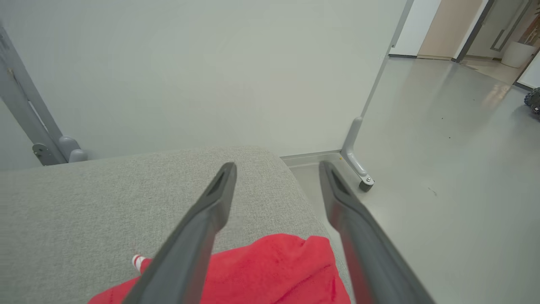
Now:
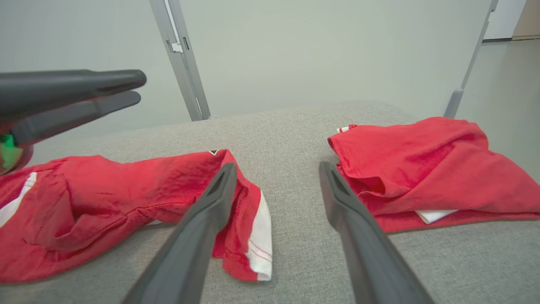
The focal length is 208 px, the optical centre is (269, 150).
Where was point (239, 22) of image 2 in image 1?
[88, 20]
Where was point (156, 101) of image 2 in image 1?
out of view
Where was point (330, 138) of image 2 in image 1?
[92, 303]
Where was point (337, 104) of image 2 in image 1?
[199, 161]
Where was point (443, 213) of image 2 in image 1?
out of view
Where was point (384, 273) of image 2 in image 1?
on the gripper
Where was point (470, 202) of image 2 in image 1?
out of view
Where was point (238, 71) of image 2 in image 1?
[94, 84]
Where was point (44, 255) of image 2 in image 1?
out of view
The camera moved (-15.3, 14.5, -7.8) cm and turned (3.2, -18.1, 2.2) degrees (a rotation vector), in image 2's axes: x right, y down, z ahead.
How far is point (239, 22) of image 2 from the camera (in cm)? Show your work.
Same point in image 1: (88, 20)
Lens distortion: too large to triangulate
Depth ≈ 61.0 cm
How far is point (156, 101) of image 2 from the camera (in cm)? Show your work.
Same point in image 1: out of view, so can't triangulate
Depth ≈ 70.8 cm
